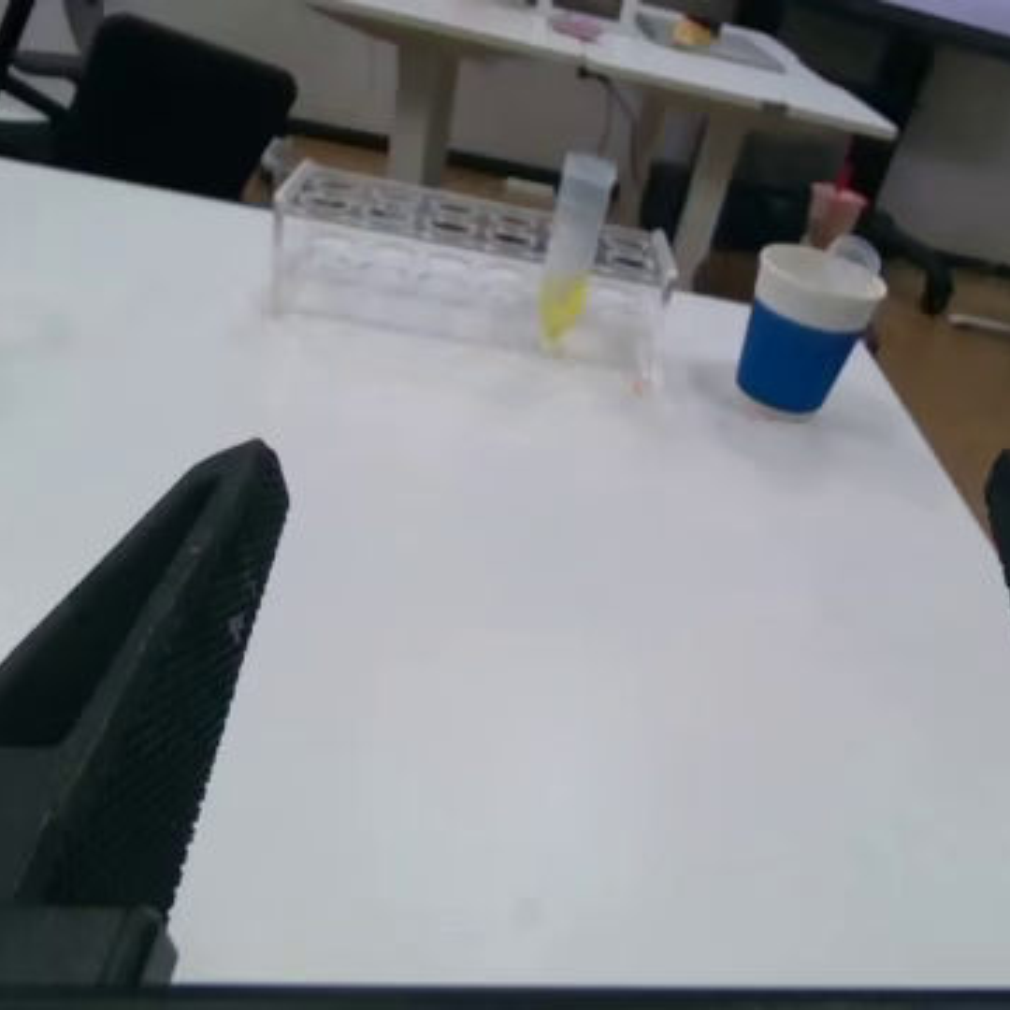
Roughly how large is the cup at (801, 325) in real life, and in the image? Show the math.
Actual span ~ 9.8 cm
Endpoints: (770, 404), (830, 256)
Span in the image = sqrt((830 - 770)**2 + (404 - 256)**2) = 160 px
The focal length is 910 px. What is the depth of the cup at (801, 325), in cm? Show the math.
Distance = focal length * actual span / span in the image = 910 * 9.8 / 160 = 55.7 cm
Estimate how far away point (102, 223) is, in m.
0.608
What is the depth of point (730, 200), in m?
3.117
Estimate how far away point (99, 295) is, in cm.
52.9
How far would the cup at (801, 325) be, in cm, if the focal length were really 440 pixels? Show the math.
Distance = focal length * actual span / span in the image = 440 * 9.8 / 160 = 26.9 cm
